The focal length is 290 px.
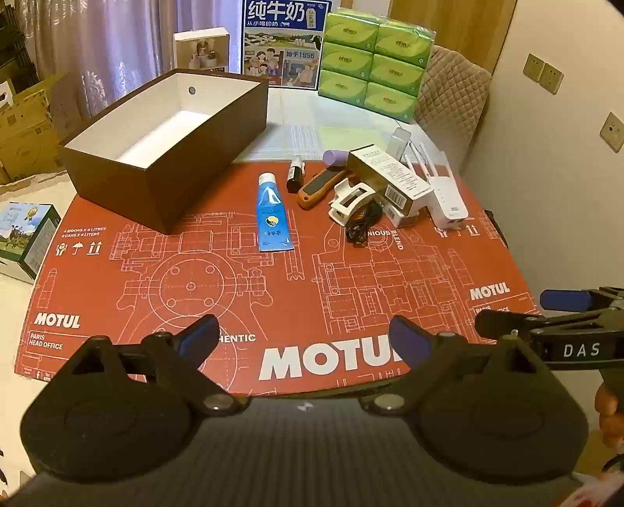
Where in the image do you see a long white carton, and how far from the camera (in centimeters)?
(390, 181), 41.6 centimeters

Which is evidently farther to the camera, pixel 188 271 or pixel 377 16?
pixel 377 16

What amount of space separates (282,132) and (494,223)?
489 mm

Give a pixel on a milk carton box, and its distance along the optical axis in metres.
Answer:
(282, 42), 0.630 metres

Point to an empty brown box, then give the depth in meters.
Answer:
[168,155], 0.322 meters

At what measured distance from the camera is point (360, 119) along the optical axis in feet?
2.178

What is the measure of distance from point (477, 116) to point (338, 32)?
2.145 ft

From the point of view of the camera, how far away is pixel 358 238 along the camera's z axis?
1.336ft

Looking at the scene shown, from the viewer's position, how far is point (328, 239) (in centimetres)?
41.1

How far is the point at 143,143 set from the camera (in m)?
0.521

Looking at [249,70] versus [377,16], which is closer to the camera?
[377,16]

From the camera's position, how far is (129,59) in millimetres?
1191

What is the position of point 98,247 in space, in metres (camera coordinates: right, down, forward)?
(-0.307, 0.002, 0.352)

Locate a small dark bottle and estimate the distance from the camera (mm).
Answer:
[295,178], 458 mm

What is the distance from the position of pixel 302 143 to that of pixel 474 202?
371mm

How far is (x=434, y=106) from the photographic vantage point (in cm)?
85.4

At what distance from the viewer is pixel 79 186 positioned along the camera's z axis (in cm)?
38.7

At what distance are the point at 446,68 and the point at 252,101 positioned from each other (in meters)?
0.711

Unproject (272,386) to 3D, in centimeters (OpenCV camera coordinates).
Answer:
(-3.3, 14.4, 27.5)

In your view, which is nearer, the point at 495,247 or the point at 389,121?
the point at 495,247

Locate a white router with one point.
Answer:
(445, 199)

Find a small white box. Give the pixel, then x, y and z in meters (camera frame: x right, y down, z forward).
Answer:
[201, 48], at (-0.247, -0.470, 0.542)

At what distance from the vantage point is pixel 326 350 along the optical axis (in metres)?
0.307
